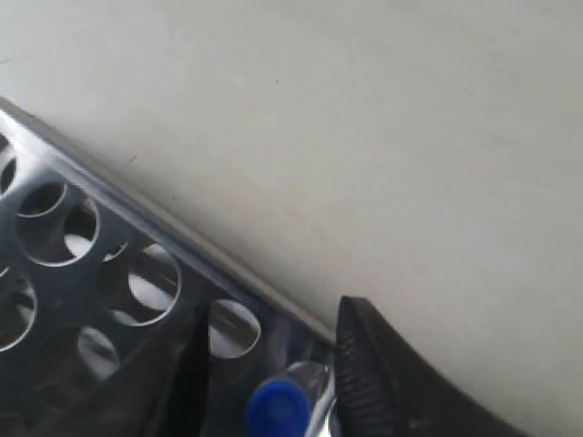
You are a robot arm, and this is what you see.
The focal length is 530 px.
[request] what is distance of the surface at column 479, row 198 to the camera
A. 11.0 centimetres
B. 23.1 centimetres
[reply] B
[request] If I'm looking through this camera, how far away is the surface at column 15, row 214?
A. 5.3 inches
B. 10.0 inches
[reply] A
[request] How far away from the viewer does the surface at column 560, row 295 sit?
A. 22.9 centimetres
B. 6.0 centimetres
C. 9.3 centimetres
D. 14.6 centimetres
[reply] A
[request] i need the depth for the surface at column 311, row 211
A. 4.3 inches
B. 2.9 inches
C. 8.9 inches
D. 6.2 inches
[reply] C
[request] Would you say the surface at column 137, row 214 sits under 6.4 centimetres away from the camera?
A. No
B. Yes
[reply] A
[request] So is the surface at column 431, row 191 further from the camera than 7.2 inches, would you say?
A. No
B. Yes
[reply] B
